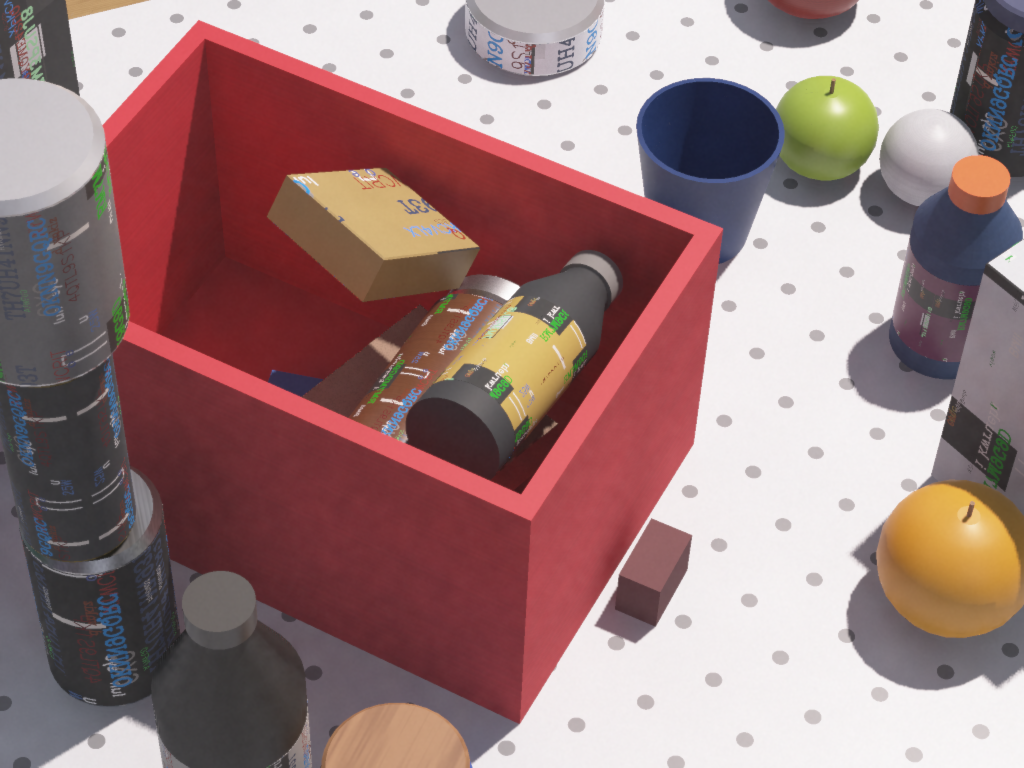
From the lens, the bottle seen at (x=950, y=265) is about 1.29 metres away.
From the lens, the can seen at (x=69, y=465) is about 1.06 metres away.
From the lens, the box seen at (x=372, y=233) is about 1.19 metres away.
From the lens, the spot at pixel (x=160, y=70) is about 1.26 metres away.
